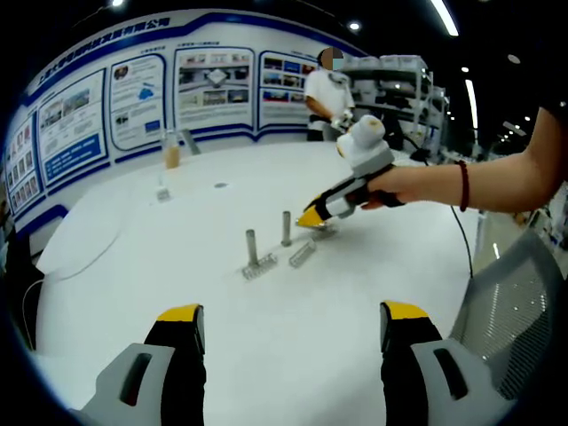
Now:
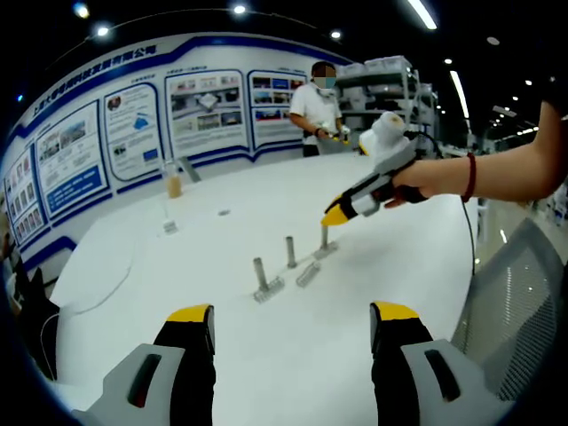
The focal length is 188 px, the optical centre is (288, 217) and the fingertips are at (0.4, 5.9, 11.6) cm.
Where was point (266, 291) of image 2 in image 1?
[256, 267]
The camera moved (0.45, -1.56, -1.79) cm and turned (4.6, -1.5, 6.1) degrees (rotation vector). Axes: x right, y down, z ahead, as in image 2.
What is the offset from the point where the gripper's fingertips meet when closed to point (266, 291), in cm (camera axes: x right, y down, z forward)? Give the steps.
Same point in image 1: (256, 267)
Lens distortion: small
With the camera's turn undone = (256, 267) rotated by (-4.6, 1.5, -6.1) degrees = (267, 286)
Disparity in y = 286 - 291 = -5 px, too small to triangulate
Depth by eye ≈ 26.8 cm
Right of the camera ≈ -3.3 cm
Down from the camera ≈ 11.2 cm
From the fingertips = (right, down, depth) - fingertips = (-3.3, 11.2, 26.8) - (0.4, 5.9, 11.6) = (-3.7, 5.3, 15.2) cm
Would the fingertips close on that exact spot? no
